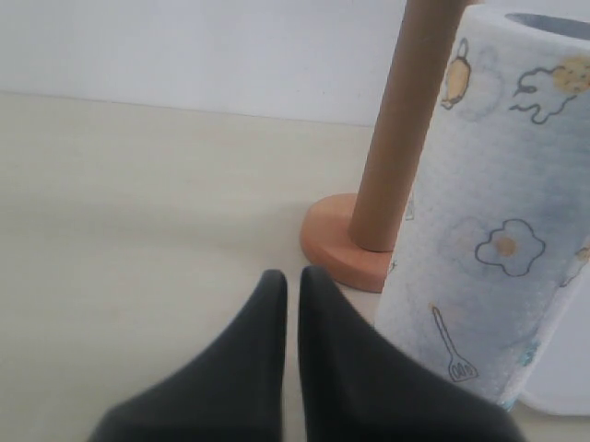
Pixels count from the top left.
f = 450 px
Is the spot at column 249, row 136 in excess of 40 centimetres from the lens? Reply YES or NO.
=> YES
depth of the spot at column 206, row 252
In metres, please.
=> ~0.406 metres
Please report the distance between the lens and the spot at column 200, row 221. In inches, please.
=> ~17.5 inches
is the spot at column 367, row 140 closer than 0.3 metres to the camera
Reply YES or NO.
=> NO
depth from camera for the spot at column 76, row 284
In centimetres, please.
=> ~35.6 centimetres
